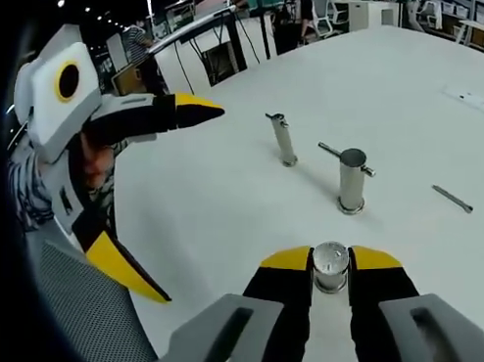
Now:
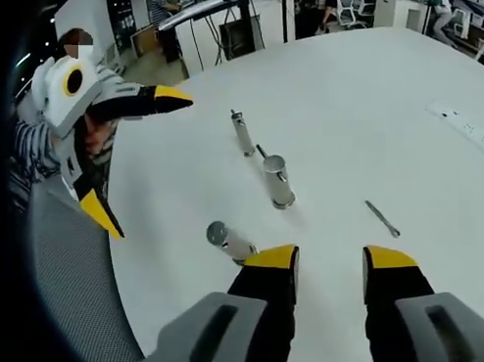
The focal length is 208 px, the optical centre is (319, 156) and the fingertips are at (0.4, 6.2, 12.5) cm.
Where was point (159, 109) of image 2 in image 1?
[180, 123]
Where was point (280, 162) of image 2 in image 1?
[361, 156]
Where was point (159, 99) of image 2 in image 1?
[181, 108]
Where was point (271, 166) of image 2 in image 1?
[351, 162]
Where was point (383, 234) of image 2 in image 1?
[456, 212]
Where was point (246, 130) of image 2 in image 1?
[288, 135]
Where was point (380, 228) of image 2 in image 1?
[452, 207]
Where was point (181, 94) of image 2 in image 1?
[209, 102]
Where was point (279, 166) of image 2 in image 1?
[361, 160]
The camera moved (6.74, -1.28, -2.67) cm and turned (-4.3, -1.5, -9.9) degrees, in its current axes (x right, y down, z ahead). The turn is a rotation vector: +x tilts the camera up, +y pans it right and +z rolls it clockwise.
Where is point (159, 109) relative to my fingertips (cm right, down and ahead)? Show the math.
Same point in image 1: (180, 123)
Lens distortion: too large to triangulate
Depth by eye ≈ 17.5 cm
Right of the camera ≈ -17.8 cm
Down from the camera ≈ -5.3 cm
Offset = (right, down, depth) - fingertips = (-17.8, -5.3, 17.5) - (0.4, 6.2, 12.5) = (-18.2, -11.5, 5.0) cm
Between the fingers? no
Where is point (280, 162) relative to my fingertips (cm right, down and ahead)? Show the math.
Same point in image 1: (361, 156)
Lens distortion: small
With the camera's turn undone = (361, 156) rotated by (4.3, 1.5, 9.9) degrees = (367, 148)
Shift in x = 367 - 280 = 87 px
Pixels from centre = 367 - 319 = 48 px
Depth = (focal length · move right - pixels from centre · move ahead) / shift = (208 · 6.74 - 48 · (-2.67)) / 87 = (1401.92 - (-128.16)) / 87 = 1530.08 / 87 = 17.6 cm
Right of the camera = (x - centre x) · depth / focal length = (280 - 319) · 17.6 / 208 = -3.3 cm
Down from the camera = (y - centre y) · depth / focal length = (162 - 156) · 17.6 / 208 = 0.5 cm
Offset = (right, down, depth) - fingertips = (-3.3, 0.5, 17.6) - (0.4, 6.2, 12.5) = (-3.7, -5.7, 5.1) cm
Between the fingers? no
